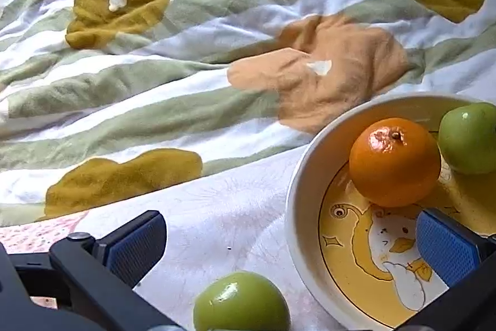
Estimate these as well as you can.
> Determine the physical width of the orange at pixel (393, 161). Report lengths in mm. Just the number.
60
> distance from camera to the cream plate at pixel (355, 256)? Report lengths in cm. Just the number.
26.7
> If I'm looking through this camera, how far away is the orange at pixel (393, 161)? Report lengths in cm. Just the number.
26.3
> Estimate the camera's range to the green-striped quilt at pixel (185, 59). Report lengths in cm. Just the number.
73.7
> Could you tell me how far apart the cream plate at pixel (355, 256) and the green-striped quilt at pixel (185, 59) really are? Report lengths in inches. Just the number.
22.0
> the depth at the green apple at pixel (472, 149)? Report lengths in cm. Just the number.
27.3
